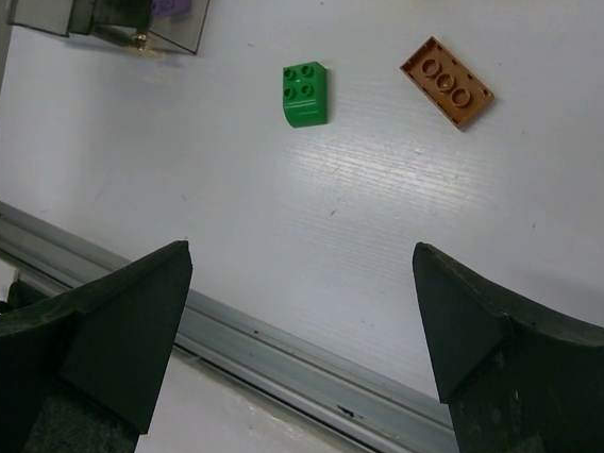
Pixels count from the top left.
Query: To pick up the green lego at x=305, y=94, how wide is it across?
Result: 3.6 cm.
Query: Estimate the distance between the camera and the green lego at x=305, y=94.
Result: 32.9 cm.
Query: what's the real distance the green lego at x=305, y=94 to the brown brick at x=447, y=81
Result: 10.7 cm.
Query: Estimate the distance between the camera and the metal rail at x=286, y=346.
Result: 35.8 cm.
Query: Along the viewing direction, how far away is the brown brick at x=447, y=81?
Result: 29.6 cm.
